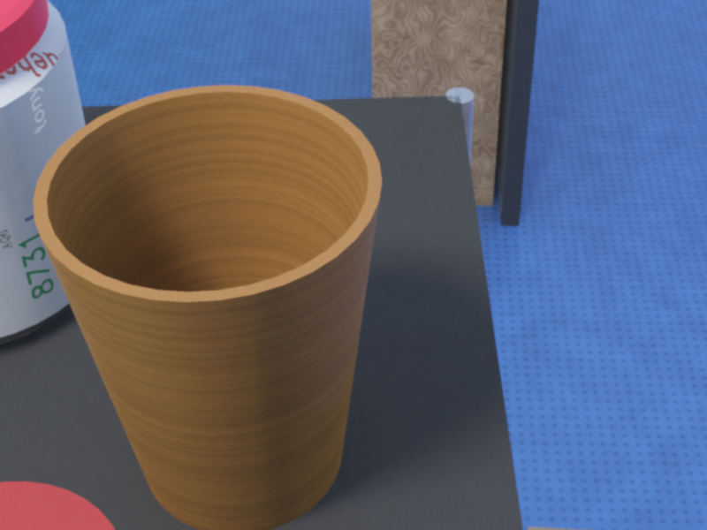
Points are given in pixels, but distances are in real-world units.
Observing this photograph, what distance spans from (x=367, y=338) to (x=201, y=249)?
0.225 feet

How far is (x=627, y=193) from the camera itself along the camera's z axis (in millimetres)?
2559

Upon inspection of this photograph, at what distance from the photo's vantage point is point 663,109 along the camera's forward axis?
2.780m

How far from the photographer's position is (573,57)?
2.949 meters

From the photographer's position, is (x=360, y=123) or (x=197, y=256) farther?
(x=360, y=123)

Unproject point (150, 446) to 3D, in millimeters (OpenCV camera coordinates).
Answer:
(-50, 44, 300)

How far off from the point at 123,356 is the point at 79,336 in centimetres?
11.2

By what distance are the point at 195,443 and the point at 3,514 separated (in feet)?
0.489

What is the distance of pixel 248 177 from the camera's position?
318 mm

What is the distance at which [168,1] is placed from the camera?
3192 mm

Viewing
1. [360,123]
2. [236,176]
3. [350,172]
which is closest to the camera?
[350,172]

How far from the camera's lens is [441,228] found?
411mm

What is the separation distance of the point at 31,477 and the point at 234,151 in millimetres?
108

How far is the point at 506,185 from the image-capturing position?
2.416 meters

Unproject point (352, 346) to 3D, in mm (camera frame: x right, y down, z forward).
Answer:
(0, 20, 294)

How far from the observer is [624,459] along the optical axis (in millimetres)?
2039

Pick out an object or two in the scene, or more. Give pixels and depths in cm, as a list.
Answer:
- cup (217, 219): 32.5 cm

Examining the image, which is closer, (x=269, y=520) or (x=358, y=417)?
(x=269, y=520)
